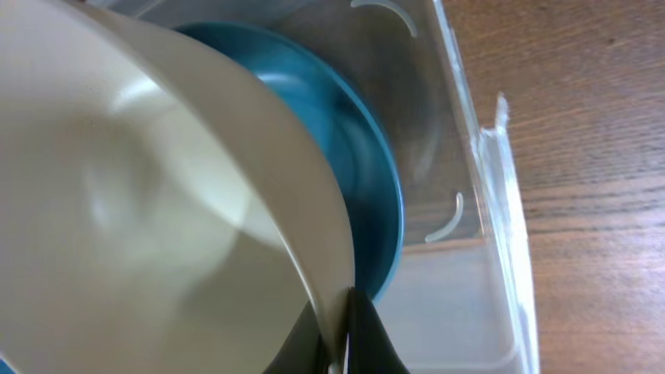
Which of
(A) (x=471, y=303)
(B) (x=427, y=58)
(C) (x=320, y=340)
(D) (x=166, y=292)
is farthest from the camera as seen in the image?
(A) (x=471, y=303)

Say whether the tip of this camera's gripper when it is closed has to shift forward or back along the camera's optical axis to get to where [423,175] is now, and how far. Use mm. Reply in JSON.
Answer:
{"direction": "forward", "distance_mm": 108}

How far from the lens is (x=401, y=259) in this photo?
0.232 m

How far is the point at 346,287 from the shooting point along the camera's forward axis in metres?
0.089

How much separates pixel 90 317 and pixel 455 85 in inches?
8.03

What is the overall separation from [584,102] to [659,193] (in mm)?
59

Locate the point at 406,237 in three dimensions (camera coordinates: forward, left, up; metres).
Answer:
(0.223, -0.051, -0.034)

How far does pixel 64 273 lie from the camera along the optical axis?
142 millimetres

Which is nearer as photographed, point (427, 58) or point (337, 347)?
point (337, 347)

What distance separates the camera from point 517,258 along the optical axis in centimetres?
20.2

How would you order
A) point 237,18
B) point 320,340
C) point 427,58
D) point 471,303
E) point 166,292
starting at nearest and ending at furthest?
point 320,340
point 166,292
point 427,58
point 237,18
point 471,303

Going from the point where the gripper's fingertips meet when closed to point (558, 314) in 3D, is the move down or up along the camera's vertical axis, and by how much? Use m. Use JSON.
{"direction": "down", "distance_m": 0.045}

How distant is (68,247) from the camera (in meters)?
0.144

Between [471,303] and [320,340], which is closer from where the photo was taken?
[320,340]

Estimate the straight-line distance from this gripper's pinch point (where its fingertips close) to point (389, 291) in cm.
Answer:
16.5

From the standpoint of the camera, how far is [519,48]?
16.1 centimetres

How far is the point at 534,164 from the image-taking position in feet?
0.587

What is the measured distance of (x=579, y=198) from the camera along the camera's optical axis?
178mm

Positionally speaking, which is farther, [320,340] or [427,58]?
[427,58]

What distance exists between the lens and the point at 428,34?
173 mm

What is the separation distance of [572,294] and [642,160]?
8.7 cm

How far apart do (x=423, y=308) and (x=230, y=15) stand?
235 millimetres

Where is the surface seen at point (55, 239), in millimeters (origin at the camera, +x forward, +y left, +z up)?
(141, 116, -23)

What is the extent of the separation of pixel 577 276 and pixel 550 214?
0.044m

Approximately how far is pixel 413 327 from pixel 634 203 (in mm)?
159

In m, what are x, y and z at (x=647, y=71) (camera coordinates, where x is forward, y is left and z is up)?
(0.148, -0.141, 0.051)

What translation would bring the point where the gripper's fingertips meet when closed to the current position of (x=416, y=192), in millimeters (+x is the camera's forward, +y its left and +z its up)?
(114, -54, 31)
